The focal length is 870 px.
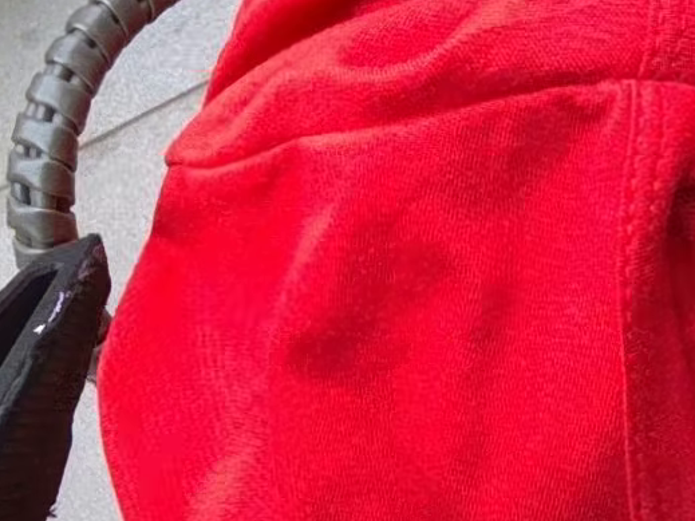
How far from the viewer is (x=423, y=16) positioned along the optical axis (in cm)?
13.3

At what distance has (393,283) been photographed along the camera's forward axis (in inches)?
4.80

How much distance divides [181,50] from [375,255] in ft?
1.627

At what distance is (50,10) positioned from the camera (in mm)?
607

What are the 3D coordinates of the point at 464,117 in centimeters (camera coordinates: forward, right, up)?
(11.9, 1.5, 1.9)

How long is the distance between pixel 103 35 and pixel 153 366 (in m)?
0.070

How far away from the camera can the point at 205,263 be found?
14.0cm

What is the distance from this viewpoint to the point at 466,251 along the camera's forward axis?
120 millimetres

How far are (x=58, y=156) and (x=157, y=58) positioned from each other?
445 mm

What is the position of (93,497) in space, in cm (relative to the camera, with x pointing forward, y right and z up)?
(67.5, -20.2, -18.6)

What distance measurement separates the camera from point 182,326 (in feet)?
0.457

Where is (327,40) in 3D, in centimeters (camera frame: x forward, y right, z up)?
(13.8, -0.4, 3.4)

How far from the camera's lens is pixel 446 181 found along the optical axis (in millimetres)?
119

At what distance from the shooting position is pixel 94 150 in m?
0.614

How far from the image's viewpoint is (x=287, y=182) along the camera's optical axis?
0.131m

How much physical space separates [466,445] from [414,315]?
0.063 feet
